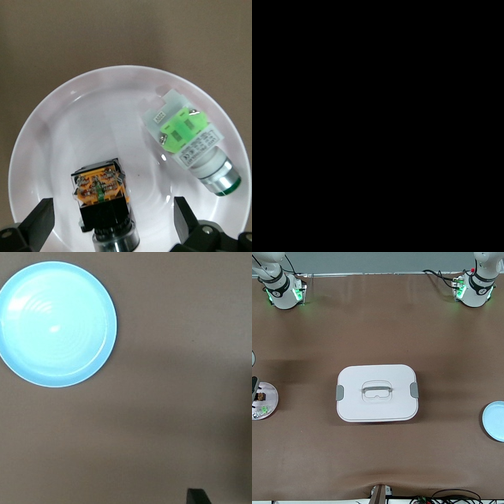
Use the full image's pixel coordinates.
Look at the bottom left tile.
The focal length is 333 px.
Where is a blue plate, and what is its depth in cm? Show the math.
Location: (53, 324)
Endpoints: (9, 279), (99, 369)
Size in the image = √((99 - 9)² + (369 - 279)²) = 127 px
Actual size ≈ 18.6 cm
Depth = focal length × actual size / size in the image = 333 × 18.6 / 127 = 48.8 cm
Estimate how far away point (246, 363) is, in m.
0.55
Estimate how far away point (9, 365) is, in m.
0.50
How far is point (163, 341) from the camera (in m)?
0.53
